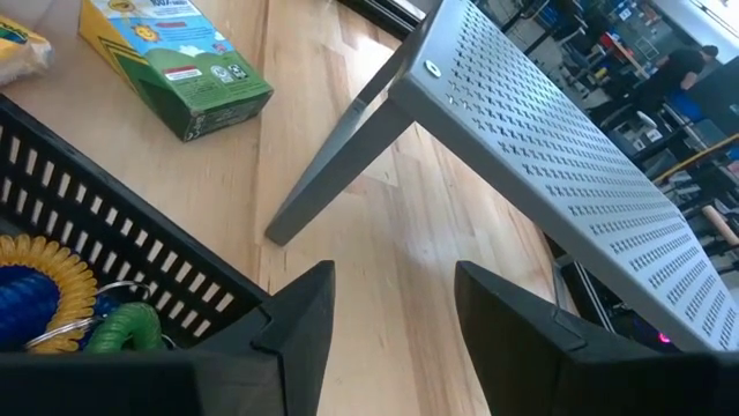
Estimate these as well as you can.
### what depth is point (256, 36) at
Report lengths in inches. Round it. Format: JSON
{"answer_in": 14}

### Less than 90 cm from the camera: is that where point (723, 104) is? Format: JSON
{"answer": false}

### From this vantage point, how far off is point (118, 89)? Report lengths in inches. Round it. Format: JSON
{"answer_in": 9}

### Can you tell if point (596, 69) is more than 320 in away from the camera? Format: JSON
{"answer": false}

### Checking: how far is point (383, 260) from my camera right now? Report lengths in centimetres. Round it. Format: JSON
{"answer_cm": 28}

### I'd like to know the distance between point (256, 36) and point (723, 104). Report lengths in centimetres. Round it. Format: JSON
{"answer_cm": 301}

